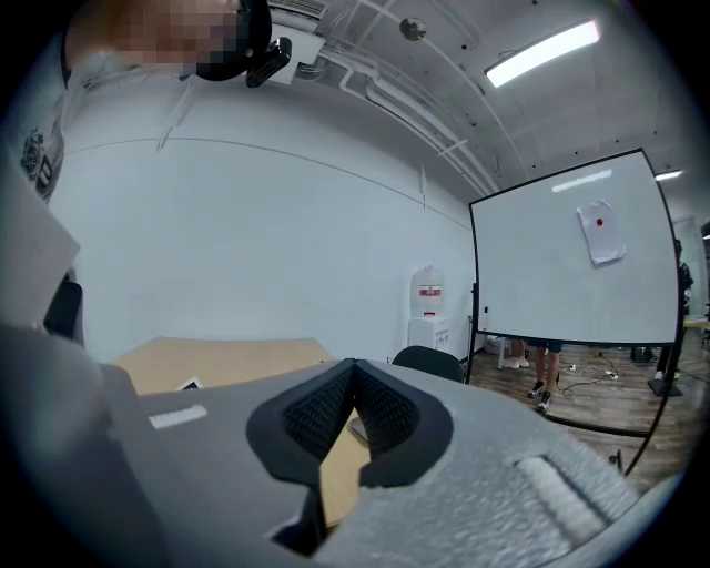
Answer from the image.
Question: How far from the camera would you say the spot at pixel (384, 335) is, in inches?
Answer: 53.3 in.

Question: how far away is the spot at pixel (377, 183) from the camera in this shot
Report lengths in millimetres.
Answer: 1409 mm.

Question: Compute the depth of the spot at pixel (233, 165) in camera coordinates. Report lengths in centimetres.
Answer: 83.6 cm.

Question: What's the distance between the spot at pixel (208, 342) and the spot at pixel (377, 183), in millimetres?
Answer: 1747 mm.

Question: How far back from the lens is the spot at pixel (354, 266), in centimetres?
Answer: 124.9 cm.

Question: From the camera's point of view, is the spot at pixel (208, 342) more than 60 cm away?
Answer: Yep.

